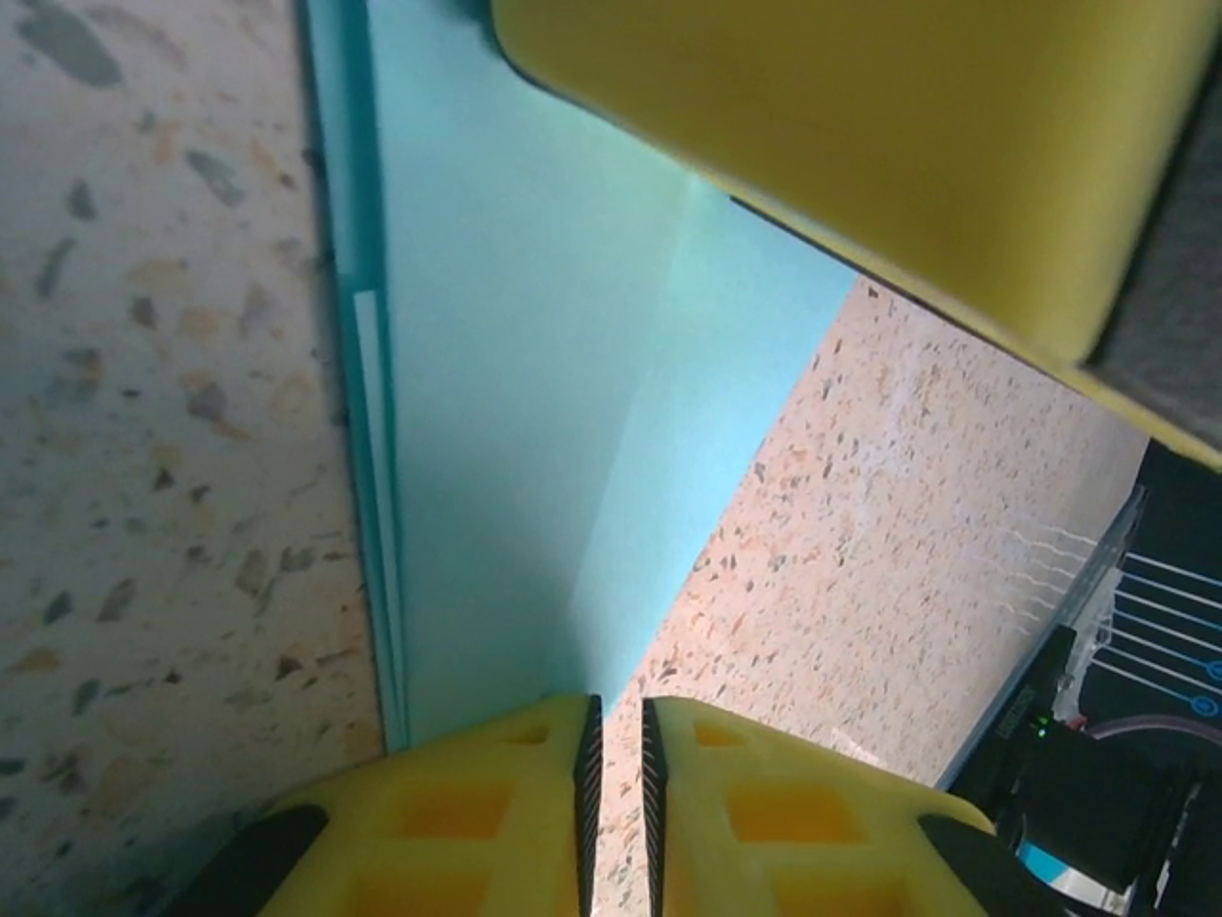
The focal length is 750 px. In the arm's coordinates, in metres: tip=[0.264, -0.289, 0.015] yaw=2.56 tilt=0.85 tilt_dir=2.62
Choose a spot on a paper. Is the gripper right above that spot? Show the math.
Paper: pixel (516, 381)
Where the gripper would land: (583, 705)
Offset right in the picture ~ -0.008 m
Offset up in the picture ~ 0.047 m
Picture right, in the arm's axes = (cos(yaw), sin(yaw)) = (cos(2.56), sin(2.56)) = (-0.836, 0.549)
Picture up, in the arm's axes = (-sin(yaw), cos(yaw)) = (-0.549, -0.836)
Move = offset right * picture right + offset up * picture up = -0.008 * (-0.836, 0.549) + 0.047 * (-0.549, -0.836) = (-0.019, -0.044) m
Target = tip + move = (0.264, -0.289) + (-0.019, -0.044) = (0.245, -0.333) m
Distance to move = sqrt((-0.019)**2 + (-0.044)**2) = 0.048 m
Lined up (within 0.02 m)? 0.048 >= 0.02, so no
